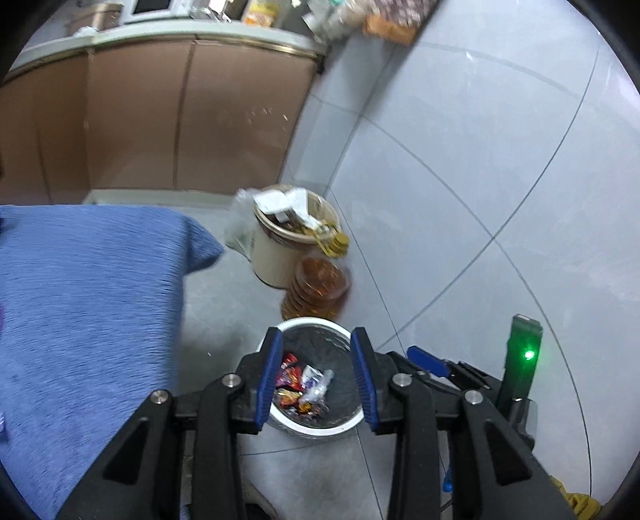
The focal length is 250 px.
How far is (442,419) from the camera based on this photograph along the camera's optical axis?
62 mm

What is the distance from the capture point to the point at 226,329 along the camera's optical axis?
2.327 ft

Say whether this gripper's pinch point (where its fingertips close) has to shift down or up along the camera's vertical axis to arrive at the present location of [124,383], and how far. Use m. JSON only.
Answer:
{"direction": "down", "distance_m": 0.067}

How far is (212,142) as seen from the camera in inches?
31.16

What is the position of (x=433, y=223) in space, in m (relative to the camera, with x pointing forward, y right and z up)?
(0.439, 0.229, 0.091)

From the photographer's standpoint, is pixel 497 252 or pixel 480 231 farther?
pixel 480 231

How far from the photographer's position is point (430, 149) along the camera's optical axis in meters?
0.434

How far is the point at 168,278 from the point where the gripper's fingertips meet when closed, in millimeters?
203

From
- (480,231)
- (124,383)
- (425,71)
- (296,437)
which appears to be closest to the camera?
(124,383)

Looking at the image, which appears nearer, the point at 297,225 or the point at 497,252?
the point at 497,252

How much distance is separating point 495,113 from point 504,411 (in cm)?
44.4

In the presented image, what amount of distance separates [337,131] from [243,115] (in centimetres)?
35.6

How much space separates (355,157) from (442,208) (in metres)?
0.407

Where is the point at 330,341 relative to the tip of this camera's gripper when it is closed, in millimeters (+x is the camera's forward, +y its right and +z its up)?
(413, 32, -128)

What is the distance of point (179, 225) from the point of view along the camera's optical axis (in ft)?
0.986

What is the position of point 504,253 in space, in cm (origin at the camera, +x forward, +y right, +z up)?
(29.7, 28.9, 2.5)

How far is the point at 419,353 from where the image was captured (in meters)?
0.261

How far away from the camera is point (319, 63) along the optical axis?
619 mm

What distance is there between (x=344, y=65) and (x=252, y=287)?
79.6cm

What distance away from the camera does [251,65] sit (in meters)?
0.601

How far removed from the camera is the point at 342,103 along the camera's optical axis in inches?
25.01

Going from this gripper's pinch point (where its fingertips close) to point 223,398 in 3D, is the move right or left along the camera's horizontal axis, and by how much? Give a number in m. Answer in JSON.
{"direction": "left", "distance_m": 0.029}

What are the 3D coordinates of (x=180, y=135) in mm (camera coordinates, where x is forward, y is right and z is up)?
(723, -517, 510)

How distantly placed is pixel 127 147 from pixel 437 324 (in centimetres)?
116.8

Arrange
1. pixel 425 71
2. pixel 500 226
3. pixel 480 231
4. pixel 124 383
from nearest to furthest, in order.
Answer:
1. pixel 124 383
2. pixel 500 226
3. pixel 480 231
4. pixel 425 71

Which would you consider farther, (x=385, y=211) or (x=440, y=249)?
(x=385, y=211)

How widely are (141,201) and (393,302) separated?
1090 millimetres
